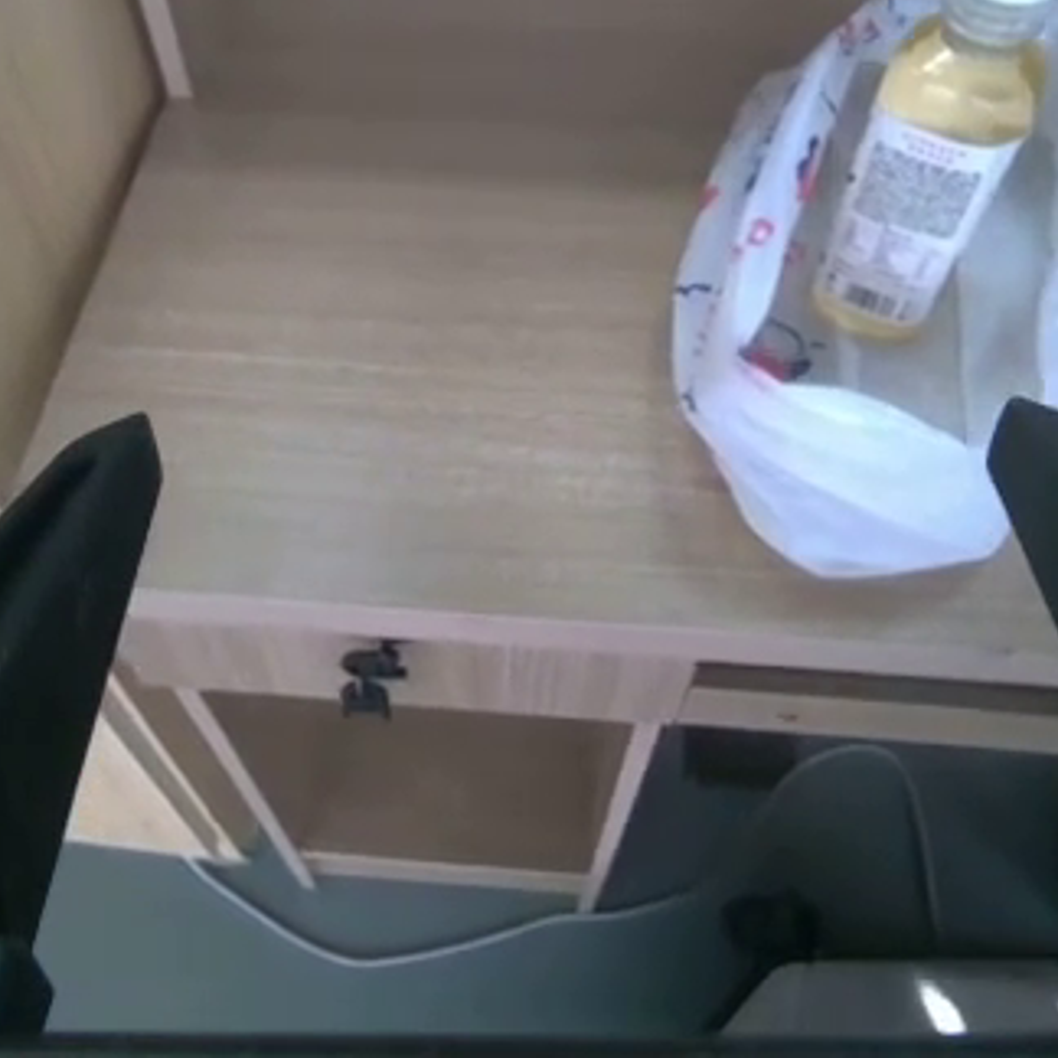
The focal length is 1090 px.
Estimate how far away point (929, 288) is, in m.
0.494
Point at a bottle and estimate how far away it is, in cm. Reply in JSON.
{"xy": [951, 115], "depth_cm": 42.2}
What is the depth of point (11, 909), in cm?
9.1
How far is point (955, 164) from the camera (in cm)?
43.4
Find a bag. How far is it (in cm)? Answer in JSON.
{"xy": [844, 422], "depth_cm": 38.9}
